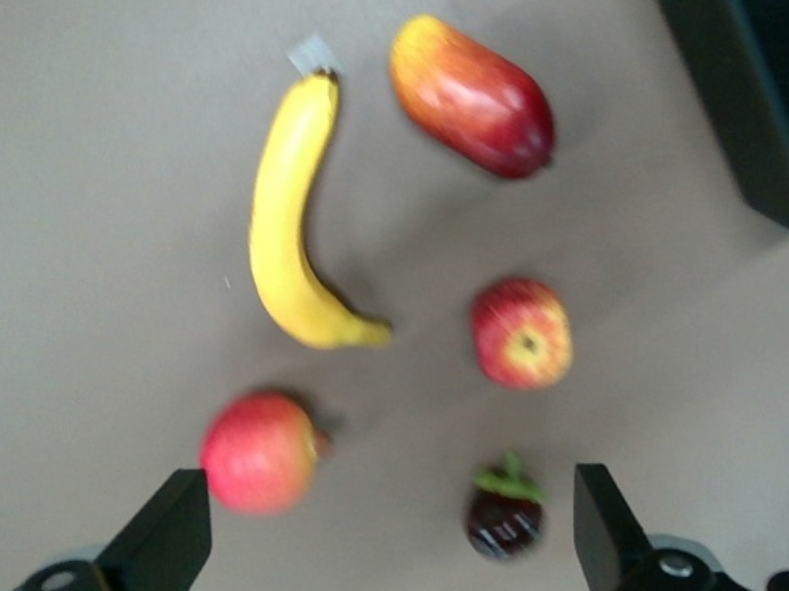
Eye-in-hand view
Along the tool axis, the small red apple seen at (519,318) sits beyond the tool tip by twenty-three centimetres.
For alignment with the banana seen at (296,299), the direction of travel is left.
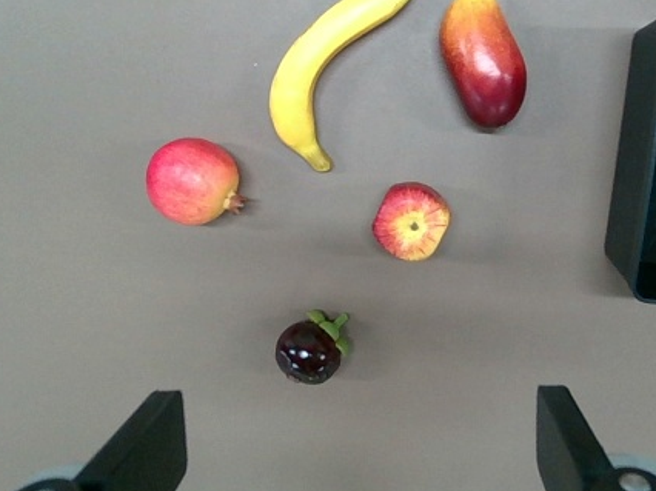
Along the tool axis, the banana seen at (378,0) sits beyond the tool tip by thirty-seven centimetres.
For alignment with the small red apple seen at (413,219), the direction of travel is right.
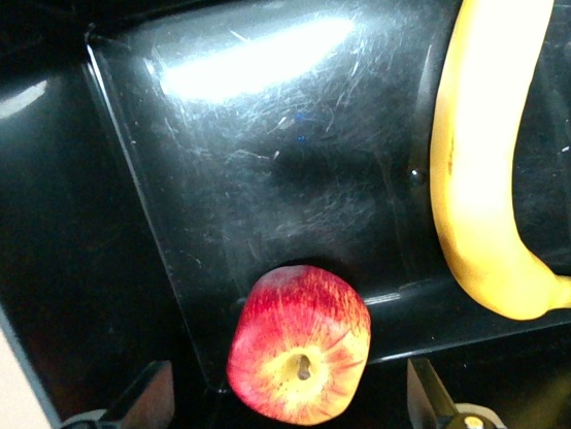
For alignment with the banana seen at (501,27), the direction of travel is right.
